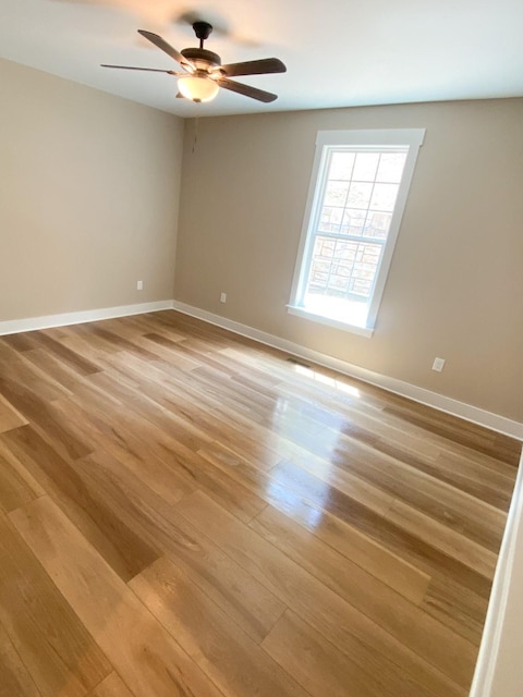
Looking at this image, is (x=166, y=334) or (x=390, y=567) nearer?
(x=390, y=567)

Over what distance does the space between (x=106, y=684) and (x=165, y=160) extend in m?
4.71

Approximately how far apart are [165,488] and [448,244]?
2872 mm

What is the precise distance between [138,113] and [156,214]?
1106mm

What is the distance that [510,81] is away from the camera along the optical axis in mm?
2401

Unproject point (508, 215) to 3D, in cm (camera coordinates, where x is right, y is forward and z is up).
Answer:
(183, 285, 102)

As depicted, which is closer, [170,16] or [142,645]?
[142,645]

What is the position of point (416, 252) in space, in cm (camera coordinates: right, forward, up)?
(133, 323, 85)

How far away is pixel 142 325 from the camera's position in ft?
14.0

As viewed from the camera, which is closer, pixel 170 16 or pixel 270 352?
pixel 170 16

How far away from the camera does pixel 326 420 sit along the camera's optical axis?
2851 millimetres

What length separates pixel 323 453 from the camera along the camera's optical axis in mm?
2456

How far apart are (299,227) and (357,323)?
119 centimetres

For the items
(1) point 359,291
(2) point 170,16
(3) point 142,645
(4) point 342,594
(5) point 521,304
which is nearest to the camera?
(3) point 142,645

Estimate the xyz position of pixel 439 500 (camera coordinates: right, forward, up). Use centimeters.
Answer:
(102, 224, -88)

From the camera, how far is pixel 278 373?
354 cm

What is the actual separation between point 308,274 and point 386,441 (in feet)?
6.37

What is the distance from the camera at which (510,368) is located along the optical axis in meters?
3.04

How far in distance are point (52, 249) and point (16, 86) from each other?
1.44m

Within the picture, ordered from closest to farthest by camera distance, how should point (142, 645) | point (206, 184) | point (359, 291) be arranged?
point (142, 645), point (359, 291), point (206, 184)

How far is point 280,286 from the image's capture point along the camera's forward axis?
406cm

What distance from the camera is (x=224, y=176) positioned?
4.17 m

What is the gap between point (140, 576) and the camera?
143 centimetres
